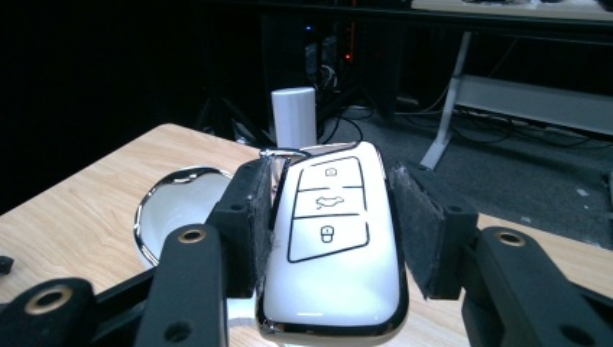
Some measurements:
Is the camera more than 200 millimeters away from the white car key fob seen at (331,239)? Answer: no
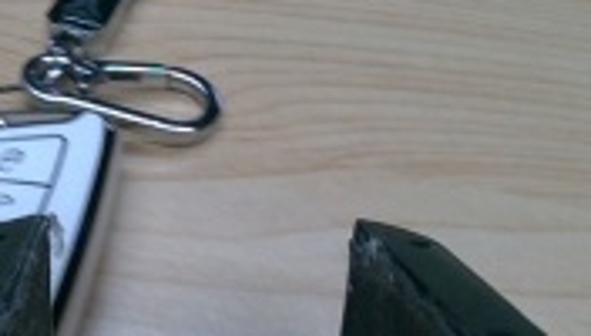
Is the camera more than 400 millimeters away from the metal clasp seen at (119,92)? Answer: no
